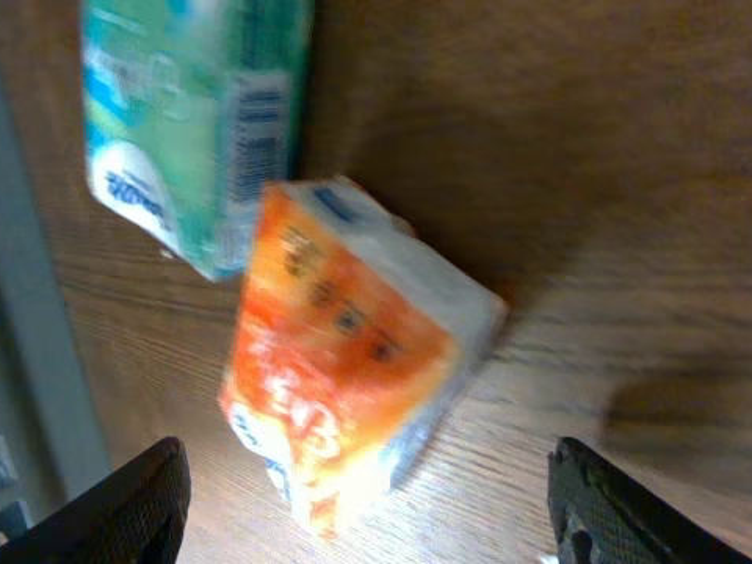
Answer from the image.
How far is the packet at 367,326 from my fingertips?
approx. 1.0 in
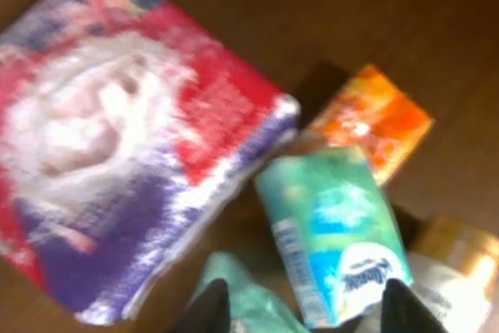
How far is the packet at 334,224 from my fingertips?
approx. 3.6 in
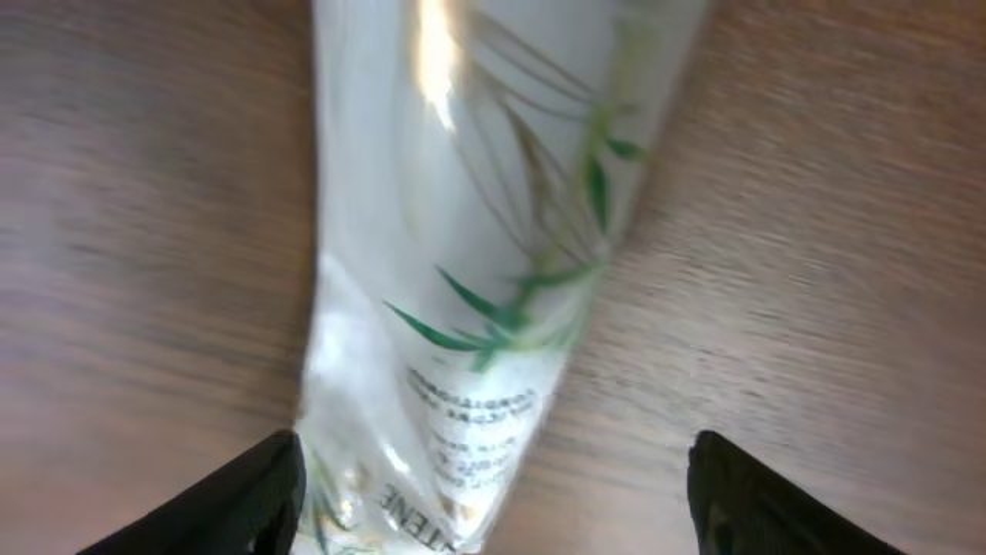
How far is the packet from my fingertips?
approx. 2.6 in
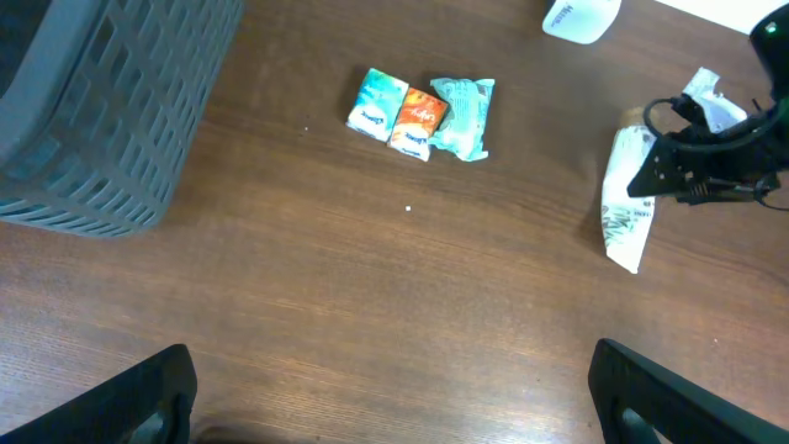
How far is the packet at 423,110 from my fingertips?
approx. 16.1 in
